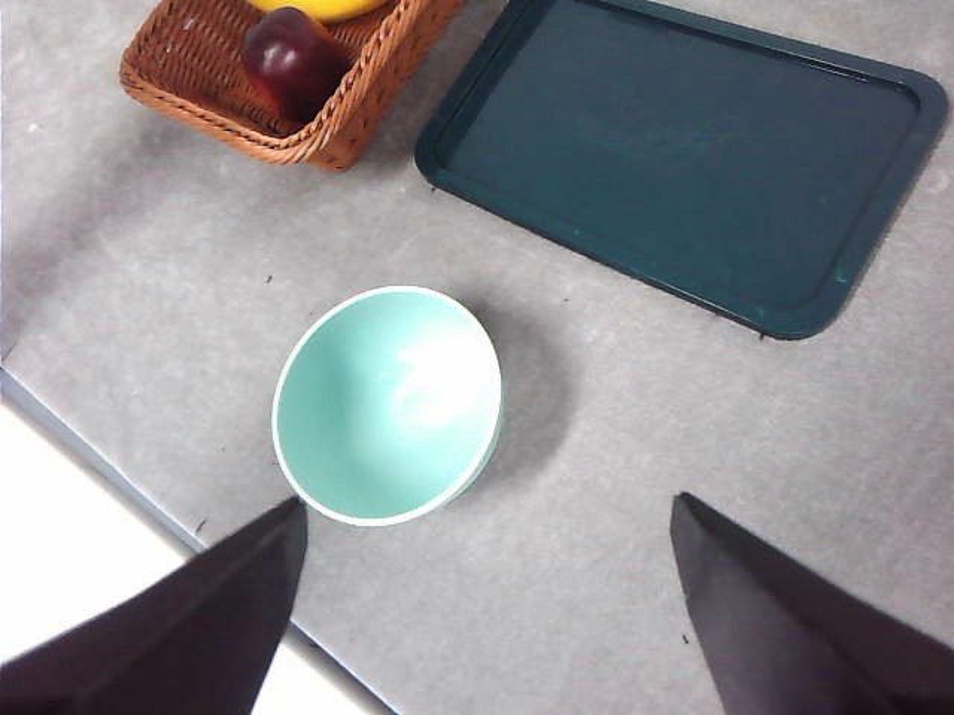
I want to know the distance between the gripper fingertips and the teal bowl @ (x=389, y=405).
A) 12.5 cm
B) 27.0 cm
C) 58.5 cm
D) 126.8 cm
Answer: B)
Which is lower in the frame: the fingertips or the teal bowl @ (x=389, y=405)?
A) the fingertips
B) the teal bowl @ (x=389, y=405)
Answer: A)
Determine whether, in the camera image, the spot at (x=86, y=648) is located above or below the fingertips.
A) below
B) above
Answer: A)
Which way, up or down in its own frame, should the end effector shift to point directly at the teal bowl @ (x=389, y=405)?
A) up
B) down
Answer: B)
